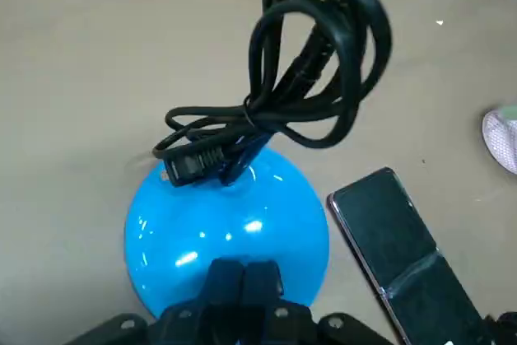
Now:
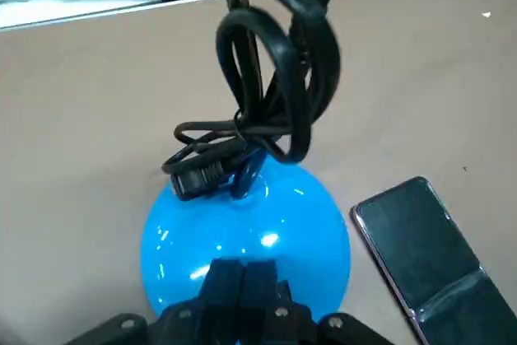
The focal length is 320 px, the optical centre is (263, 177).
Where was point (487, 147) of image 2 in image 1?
[441, 142]
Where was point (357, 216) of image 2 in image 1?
[334, 203]
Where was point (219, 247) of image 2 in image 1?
[205, 235]
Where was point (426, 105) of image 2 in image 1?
[391, 102]
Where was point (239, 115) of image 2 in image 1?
[248, 102]
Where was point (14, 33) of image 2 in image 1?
out of view
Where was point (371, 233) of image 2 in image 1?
[346, 219]
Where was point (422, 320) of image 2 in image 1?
[391, 297]
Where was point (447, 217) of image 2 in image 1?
[410, 205]
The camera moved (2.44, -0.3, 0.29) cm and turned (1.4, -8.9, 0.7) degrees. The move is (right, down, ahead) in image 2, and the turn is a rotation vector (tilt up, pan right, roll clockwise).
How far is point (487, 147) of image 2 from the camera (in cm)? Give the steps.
Same point in image 1: (441, 142)
Lens distortion: small
Without the rotation = (441, 142) rotated by (-1.4, 8.9, -0.7) degrees = (512, 144)
Disparity in x = 512 - 487 = 25 px
Pixels from centre = 512 - 263 = 249 px
Depth = (focal length × move right - pixels from centre × move ahead) / disparity = (320 × 2.44 - 249 × 0.29) / 25 = (780.8 - 72.21) / 25 = 708.59 / 25 = 28.3 cm
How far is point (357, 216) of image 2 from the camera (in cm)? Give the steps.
Same point in image 1: (334, 203)
Lens distortion: small
Without the rotation = (334, 203) rotated by (-1.4, 8.9, -0.7) degrees = (389, 211)
Disparity in x = 389 - 357 = 32 px
Pixels from centre = 389 - 263 = 126 px
Depth = (focal length × move right - pixels from centre × move ahead) / disparity = (320 × 2.44 - 126 × 0.29) / 32 = (780.8 - 36.54) / 32 = 744.26 / 32 = 23.3 cm
